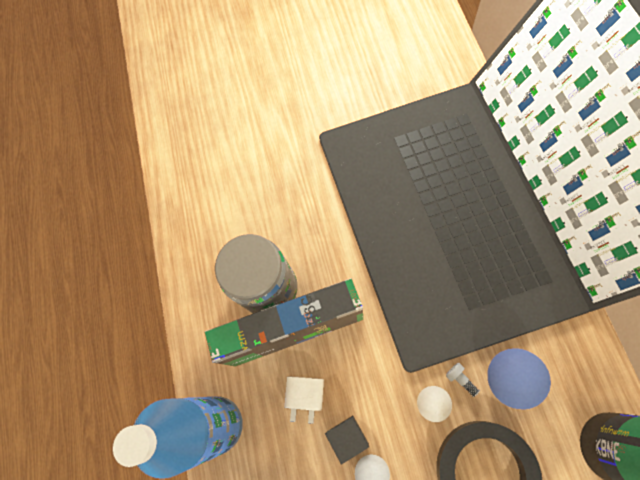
3D distance between the laptop at (x=504, y=187) and the plug at (x=304, y=396) ... 0.38m
range to the laptop at (x=504, y=187) ... 0.61m
depth of the ball at (x=372, y=468) ... 0.50m
depth of the plug at (x=304, y=396) ... 0.54m
depth of the block at (x=347, y=439) ... 0.51m
3D distance between pixel (x=358, y=135) and pixel (x=7, y=22) ... 1.70m
pixel (x=7, y=22) depth from viewpoint ... 1.66m
